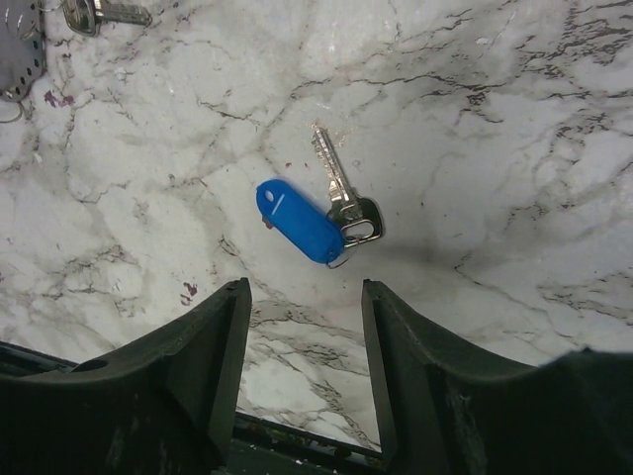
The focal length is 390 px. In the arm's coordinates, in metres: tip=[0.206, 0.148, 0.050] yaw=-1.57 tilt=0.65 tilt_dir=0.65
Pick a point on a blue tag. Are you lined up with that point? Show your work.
Blue tag: at (282, 205)
Going straight down, the gripper lands at: (337, 258)
Error right in the image ≈ -0.027 m
Error up in the image ≈ 0.023 m
Image right, in the arm's axes = (cos(yaw), sin(yaw)) = (cos(-1.57), sin(-1.57)) = (0.001, -1.000)
Image up, in the arm's axes = (-sin(yaw), cos(yaw)) = (1.000, 0.001)
Move = error right · image right + error up · image up = -0.027 · (0.001, -1.000) + 0.023 · (1.000, 0.001) = (0.023, 0.027) m
New position = tip + move = (0.206, 0.148) + (0.023, 0.027) = (0.229, 0.175) m
Distance to move = √(0.023² + 0.027²) = 0.035 m
Lined up (within 0.02 m)? 0.035 ≥ 0.02, so no
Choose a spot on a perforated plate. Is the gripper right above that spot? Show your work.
Perforated plate: at (21, 54)
Going straight down, the gripper lands at: (337, 258)
Error right in the image ≈ -0.189 m
Error up in the image ≈ 0.095 m
Image right, in the arm's axes = (cos(yaw), sin(yaw)) = (cos(-1.57), sin(-1.57)) = (0.001, -1.000)
Image up, in the arm's axes = (-sin(yaw), cos(yaw)) = (1.000, 0.001)
Move = error right · image right + error up · image up = -0.189 · (0.001, -1.000) + 0.095 · (1.000, 0.001) = (0.095, 0.189) m
New position = tip + move = (0.206, 0.148) + (0.095, 0.189) = (0.301, 0.337) m
Distance to move = √(0.095² + 0.189²) = 0.212 m
Lined up (within 0.02 m)? 0.212 ≥ 0.02, so no
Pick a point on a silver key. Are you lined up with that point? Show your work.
Silver key: at (352, 210)
Going straight down, the gripper lands at: (337, 258)
Error right in the image ≈ 0.006 m
Error up in the image ≈ 0.023 m
Image right, in the arm's axes = (cos(yaw), sin(yaw)) = (cos(-1.57), sin(-1.57)) = (0.001, -1.000)
Image up, in the arm's axes = (-sin(yaw), cos(yaw)) = (1.000, 0.001)
Move = error right · image right + error up · image up = 0.006 · (0.001, -1.000) + 0.023 · (1.000, 0.001) = (0.023, -0.006) m
New position = tip + move = (0.206, 0.148) + (0.023, -0.006) = (0.229, 0.142) m
Distance to move = √(0.023² + (-0.006)²) = 0.024 m
Lined up (within 0.02 m)? 0.024 ≥ 0.02, so no
